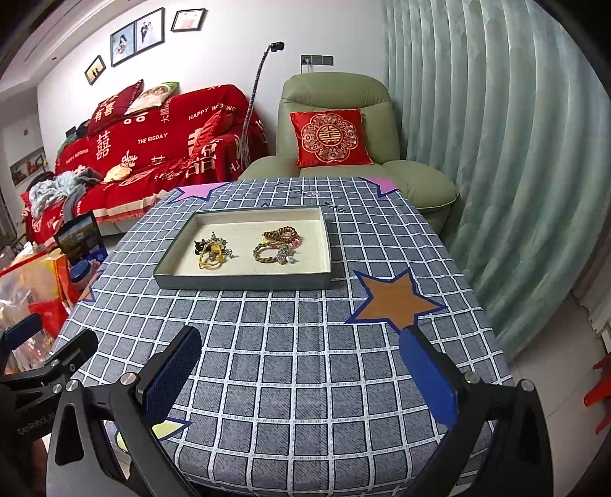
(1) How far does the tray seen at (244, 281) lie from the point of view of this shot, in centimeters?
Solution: 33.7 centimeters.
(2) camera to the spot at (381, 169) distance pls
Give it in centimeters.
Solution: 106.7 centimeters.
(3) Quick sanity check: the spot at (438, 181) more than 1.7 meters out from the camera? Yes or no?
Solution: No.
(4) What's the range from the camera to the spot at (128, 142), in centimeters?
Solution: 142.4 centimeters.
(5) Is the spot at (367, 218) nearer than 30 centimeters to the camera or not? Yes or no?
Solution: No.
